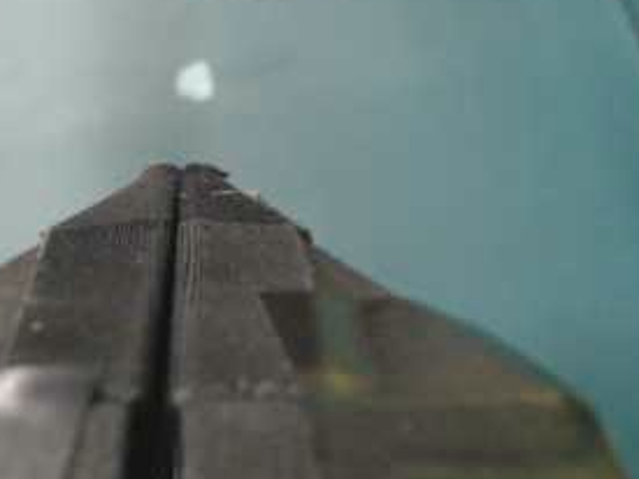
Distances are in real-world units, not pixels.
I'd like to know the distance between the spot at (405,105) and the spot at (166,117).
roughly 8.0 cm
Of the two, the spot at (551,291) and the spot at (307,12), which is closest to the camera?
the spot at (551,291)
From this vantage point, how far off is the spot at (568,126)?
roughly 47.3 cm
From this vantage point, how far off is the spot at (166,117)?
roughly 48.7 cm
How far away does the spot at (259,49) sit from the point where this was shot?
roughly 50.5 cm
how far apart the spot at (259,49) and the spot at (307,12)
roughly 2.5 cm
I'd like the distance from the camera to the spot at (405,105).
roughly 48.3 cm
